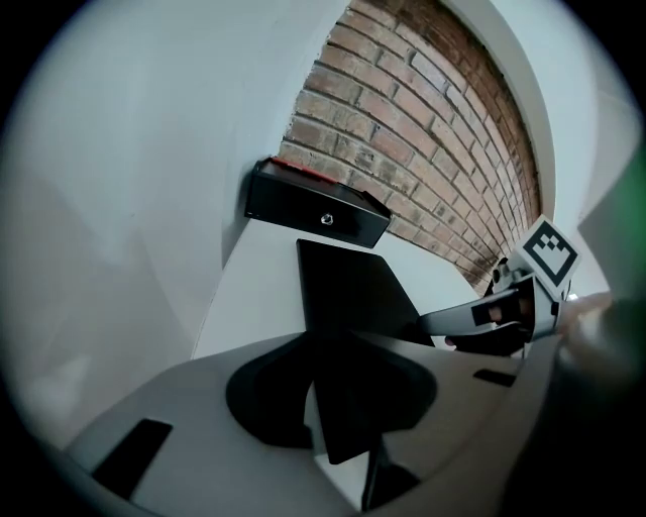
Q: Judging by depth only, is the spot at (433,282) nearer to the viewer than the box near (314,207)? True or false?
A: false
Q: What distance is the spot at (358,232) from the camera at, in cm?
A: The camera's distance to the spot at (358,232) comes out to 26.7 cm.
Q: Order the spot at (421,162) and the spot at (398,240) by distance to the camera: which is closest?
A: In this photo, of the spot at (421,162) and the spot at (398,240), the one closer to the camera is the spot at (421,162).
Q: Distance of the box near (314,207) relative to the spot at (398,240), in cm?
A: The Euclidean distance from the spot at (398,240) to the box near (314,207) measures 31.9 cm.
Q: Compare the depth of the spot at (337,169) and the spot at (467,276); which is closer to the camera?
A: Comparing how far the spot at (337,169) and the spot at (467,276) are from the camera, the nearer is the spot at (337,169).
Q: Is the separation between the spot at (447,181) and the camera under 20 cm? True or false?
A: false
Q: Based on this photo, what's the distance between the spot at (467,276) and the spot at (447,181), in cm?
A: The estimated distance from the spot at (447,181) to the spot at (467,276) is 71.1 cm.
